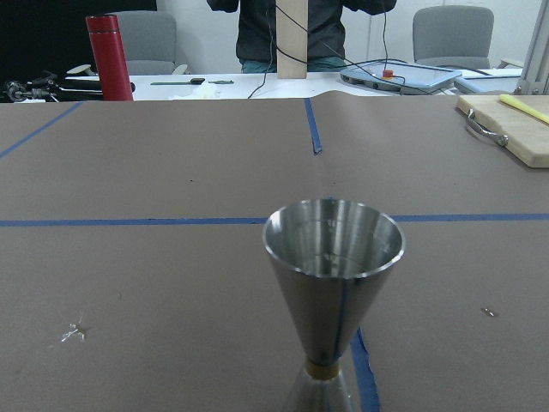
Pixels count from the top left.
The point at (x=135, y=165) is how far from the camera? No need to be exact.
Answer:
Estimated at 48 centimetres.
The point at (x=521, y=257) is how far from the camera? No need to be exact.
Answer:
Estimated at 31 centimetres.
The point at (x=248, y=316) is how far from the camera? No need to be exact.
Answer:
Estimated at 26 centimetres.
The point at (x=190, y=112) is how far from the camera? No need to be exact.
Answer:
Estimated at 65 centimetres.
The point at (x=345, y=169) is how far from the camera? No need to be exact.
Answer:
Estimated at 45 centimetres.
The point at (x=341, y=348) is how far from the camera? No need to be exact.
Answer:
Estimated at 15 centimetres.
